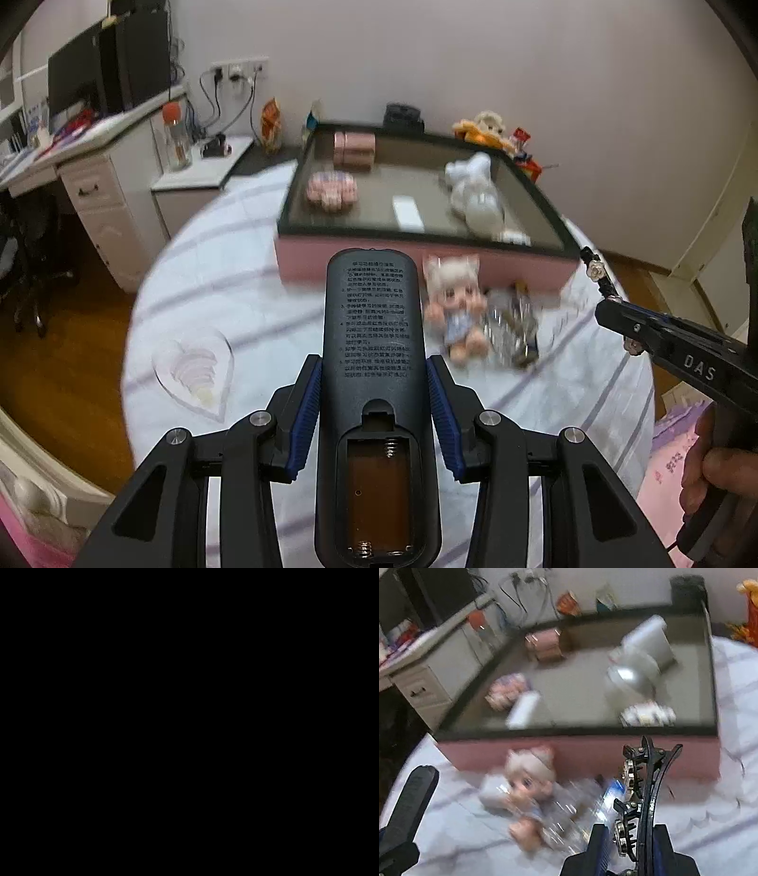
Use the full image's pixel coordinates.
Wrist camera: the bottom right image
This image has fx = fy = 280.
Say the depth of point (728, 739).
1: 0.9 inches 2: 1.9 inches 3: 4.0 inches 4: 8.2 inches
4
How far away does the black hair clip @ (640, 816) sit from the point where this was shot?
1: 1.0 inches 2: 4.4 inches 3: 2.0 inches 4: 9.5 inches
2
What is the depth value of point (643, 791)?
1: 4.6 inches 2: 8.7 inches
1
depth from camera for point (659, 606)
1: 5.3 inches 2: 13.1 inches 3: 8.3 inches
2
